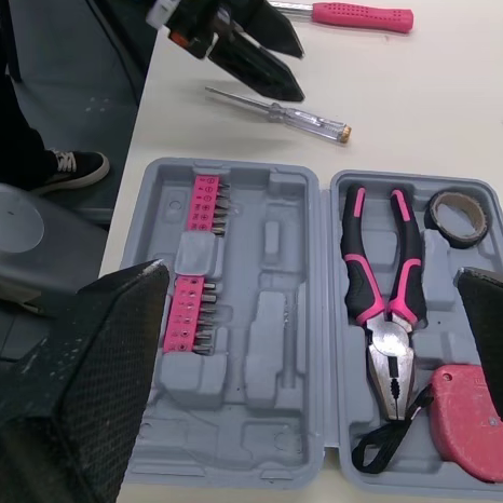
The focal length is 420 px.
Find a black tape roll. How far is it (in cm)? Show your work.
Location: (447, 198)
Opposite edges: (431, 198), (482, 238)
Apparent size = √((482 - 431)² + (238 - 198)²) = 65 px
Physical size ≈ 4.3 cm
Depth = focal length × physical size / apparent size = 420 × 4.3 / 65 = 27.8 cm
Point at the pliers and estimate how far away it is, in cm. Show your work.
Location: (389, 327)
Opposite edges: (347, 304), (423, 299)
Apparent size = √((423 - 347)² + (304 - 299)²) = 76 px
Physical size ≈ 4.7 cm
Depth = focal length × physical size / apparent size = 420 × 4.7 / 76 = 26.0 cm
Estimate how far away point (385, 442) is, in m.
0.218
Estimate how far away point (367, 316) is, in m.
0.246
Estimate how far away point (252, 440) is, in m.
0.221
